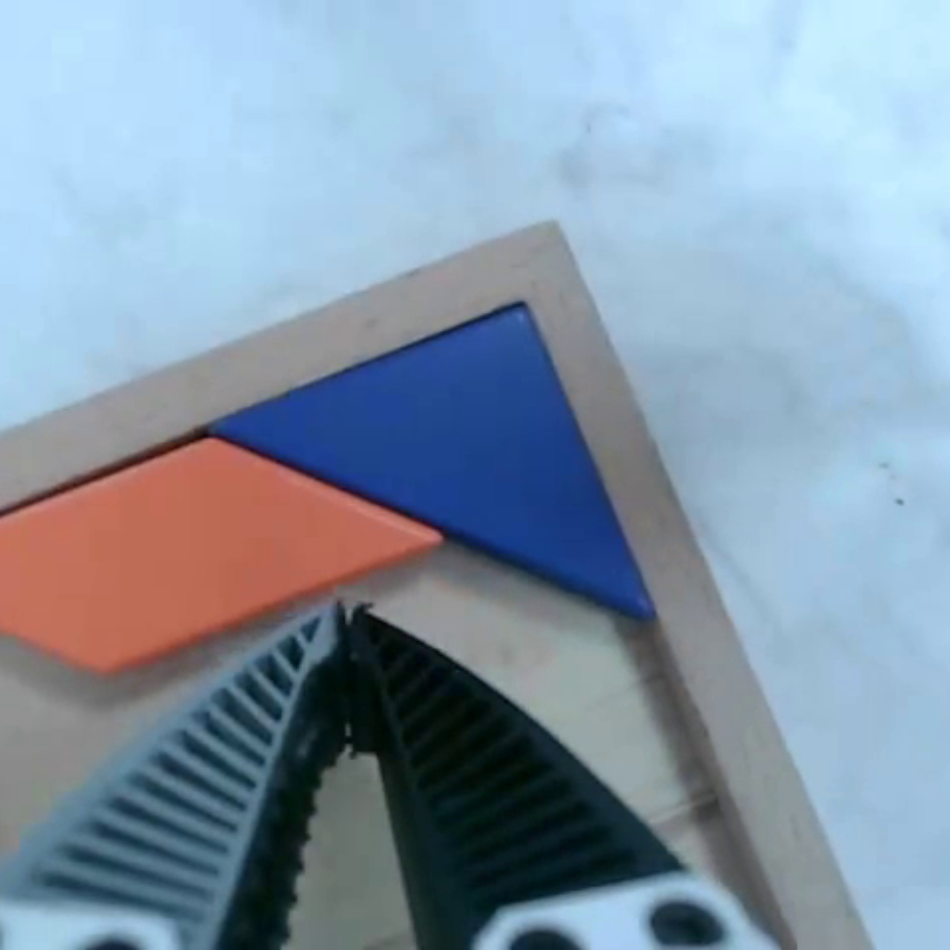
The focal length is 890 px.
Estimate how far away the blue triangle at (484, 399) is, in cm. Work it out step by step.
Physical span ≈ 3.4 cm
Opposite edges: (430, 524), (525, 306)
Span in pixels = √((525 − 430)² + (524 − 306)²) = 238 px
Depth = focal length × physical span ÷ span in pixels = 890 × 3.4 ÷ 238 = 12.7 cm
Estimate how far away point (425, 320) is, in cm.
12.6
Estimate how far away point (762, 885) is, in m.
0.127
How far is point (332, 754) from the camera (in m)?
0.113
